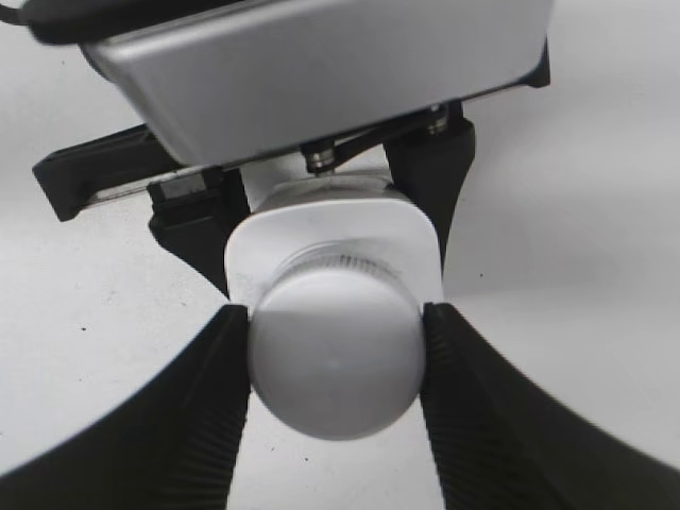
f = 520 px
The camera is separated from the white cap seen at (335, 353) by 11.1 cm.
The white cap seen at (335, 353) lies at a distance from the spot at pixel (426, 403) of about 2.3 cm.
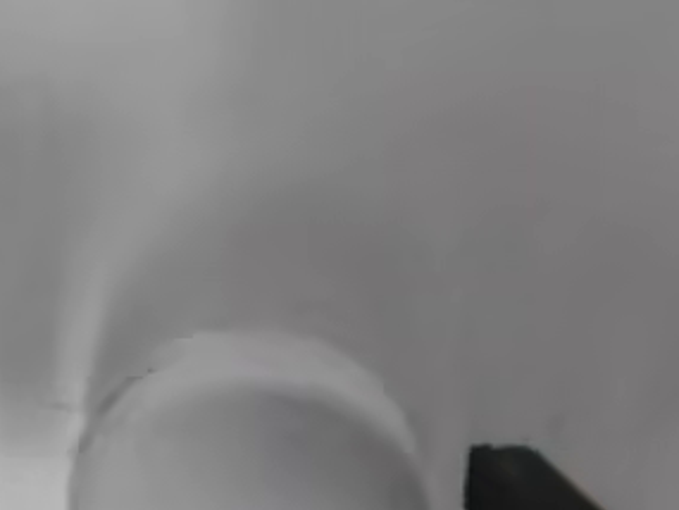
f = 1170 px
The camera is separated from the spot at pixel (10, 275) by 13.2 cm.
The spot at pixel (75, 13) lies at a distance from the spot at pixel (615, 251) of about 6.4 cm.
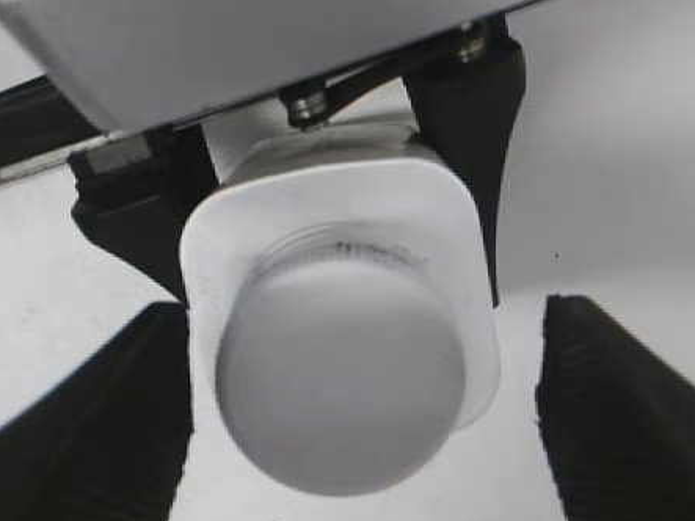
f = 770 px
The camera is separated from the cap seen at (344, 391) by 12.1 cm.
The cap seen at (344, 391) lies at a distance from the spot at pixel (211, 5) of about 6.3 cm.
